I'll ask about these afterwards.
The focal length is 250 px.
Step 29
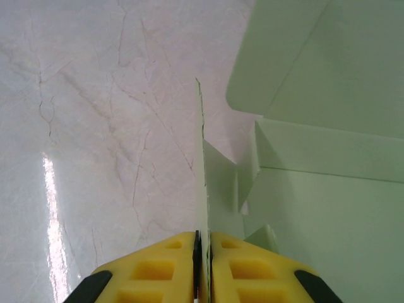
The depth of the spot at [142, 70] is 0.22 m.
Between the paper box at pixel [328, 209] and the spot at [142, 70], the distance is 0.19 m.
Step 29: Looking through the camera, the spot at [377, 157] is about 0.17 m away.
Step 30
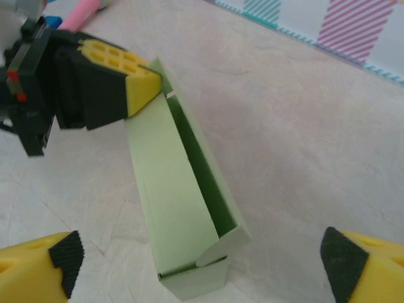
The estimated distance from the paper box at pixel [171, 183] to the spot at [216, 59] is 0.31 m.
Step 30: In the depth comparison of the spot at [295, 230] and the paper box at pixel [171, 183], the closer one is the paper box at pixel [171, 183].
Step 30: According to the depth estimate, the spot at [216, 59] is 0.41 m from the camera.
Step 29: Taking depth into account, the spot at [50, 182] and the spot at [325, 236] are 0.20 m apart.
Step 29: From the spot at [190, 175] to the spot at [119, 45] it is 0.14 m.
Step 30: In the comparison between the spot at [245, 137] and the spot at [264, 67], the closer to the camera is the spot at [245, 137].
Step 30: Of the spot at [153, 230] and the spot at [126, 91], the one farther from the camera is the spot at [126, 91].
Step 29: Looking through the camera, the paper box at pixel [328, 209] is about 0.18 m away.
